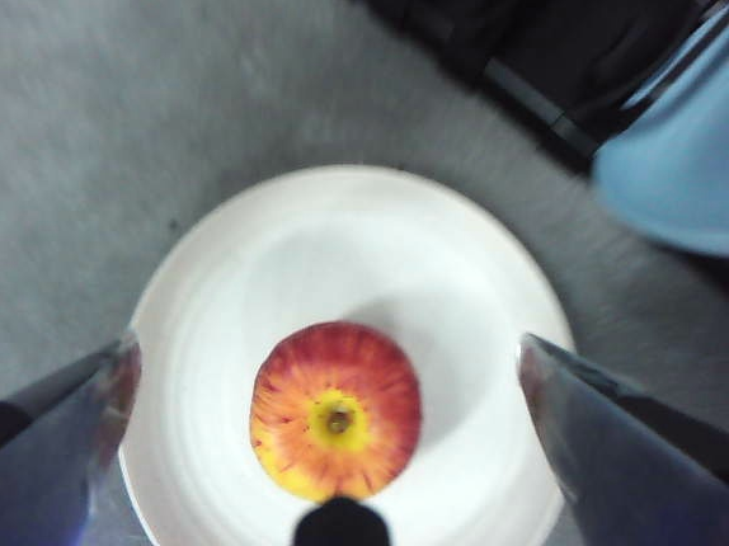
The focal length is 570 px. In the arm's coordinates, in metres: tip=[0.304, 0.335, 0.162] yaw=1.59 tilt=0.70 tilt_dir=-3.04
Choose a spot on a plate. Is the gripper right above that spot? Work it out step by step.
Plate: at (348, 267)
Where the gripper would land: (345, 378)
Gap right in the picture ≈ -0.001 m
Gap up in the picture ≈ 0.058 m
Picture right, in the arm's axes = (cos(yaw), sin(yaw)) = (cos(1.59), sin(1.59)) = (-0.019, 1.000)
Picture up, in the arm's axes = (-sin(yaw), cos(yaw)) = (-1.000, -0.019)
Move = gap right × picture right + gap up × picture up = -0.001 × (-0.019, 1.000) + 0.058 × (-1.000, -0.019) = (-0.058, -0.002) m
Goal = tip + move = (0.304, 0.335) + (-0.058, -0.002) = (0.246, 0.333) m
Distance to move = √((-0.058)² + (-0.002)²) = 0.058 m
Lined up (within 0.02 m)? 0.058 ≥ 0.02, so no
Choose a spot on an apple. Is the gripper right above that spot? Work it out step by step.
Apple: at (335, 410)
Where the gripper would land: (345, 378)
Gap right in the picture ≈ -0.003 m
Gap up in the picture ≈ -0.011 m
Picture right, in the arm's axes = (cos(yaw), sin(yaw)) = (cos(1.59), sin(1.59)) = (-0.019, 1.000)
Picture up, in the arm's axes = (-sin(yaw), cos(yaw)) = (-1.000, -0.019)
Move = gap right × picture right + gap up × picture up = -0.003 × (-0.019, 1.000) + (-0.011) × (-1.000, -0.019) = (0.011, -0.003) m
Goal = tip + move = (0.304, 0.335) + (0.011, -0.003) = (0.315, 0.332) m
Distance to move = √(0.011² + (-0.003)²) = 0.011 m
Lined up (within 0.02 m)? 0.011 < 0.02, so yes
